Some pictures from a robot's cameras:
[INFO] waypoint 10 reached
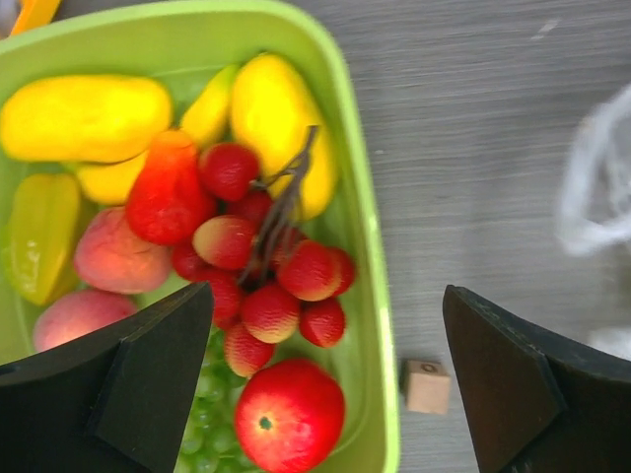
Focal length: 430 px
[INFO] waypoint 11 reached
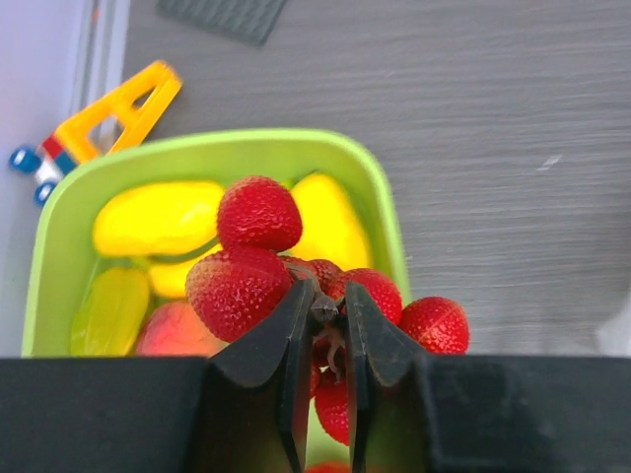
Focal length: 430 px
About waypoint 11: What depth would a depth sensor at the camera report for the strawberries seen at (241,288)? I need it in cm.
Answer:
Maybe 14.9 cm.
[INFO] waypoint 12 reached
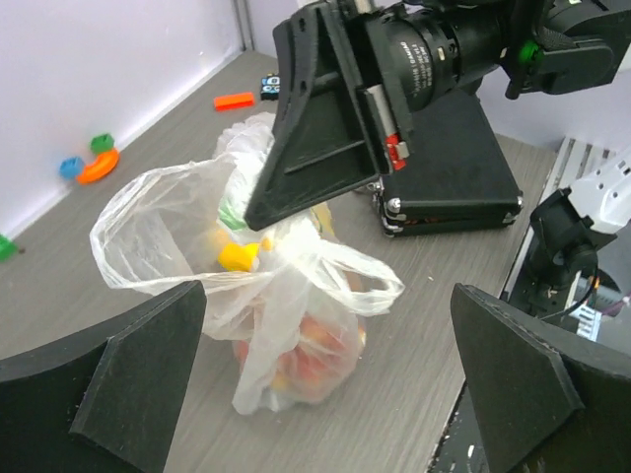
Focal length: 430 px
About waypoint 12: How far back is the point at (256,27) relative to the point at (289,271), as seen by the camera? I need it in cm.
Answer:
My estimate is 72.6 cm.
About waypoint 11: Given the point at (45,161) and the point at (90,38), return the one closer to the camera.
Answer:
The point at (45,161) is closest.
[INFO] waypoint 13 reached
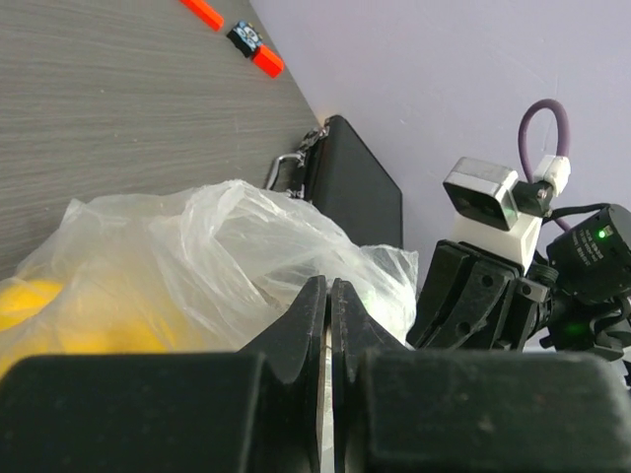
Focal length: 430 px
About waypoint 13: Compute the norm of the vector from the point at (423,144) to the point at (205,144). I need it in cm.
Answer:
39.5 cm
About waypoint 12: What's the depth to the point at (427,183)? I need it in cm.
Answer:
61.5 cm from the camera.
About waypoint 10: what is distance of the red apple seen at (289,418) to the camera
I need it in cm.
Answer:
It's roughly 27.9 cm from the lens.
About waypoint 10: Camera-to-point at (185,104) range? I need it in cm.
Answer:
Depth: 33.6 cm.
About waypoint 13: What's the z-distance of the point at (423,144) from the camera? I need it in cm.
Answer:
75.9 cm, roughly.
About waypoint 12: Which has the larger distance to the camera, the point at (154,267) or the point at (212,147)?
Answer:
The more distant is the point at (212,147).
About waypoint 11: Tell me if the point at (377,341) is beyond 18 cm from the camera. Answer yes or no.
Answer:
no
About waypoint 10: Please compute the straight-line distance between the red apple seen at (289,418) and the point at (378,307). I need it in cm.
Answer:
Close to 9.4 cm.
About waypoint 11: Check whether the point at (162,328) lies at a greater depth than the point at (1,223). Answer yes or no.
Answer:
no
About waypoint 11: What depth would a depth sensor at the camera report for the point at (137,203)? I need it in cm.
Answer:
Its depth is about 36.0 cm.
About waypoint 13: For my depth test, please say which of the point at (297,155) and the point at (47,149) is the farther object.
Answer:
The point at (297,155) is further.
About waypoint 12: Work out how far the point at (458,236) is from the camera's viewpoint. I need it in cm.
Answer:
Roughly 65.6 cm from the viewpoint.
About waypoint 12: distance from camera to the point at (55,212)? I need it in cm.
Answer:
Its depth is about 72.8 cm.
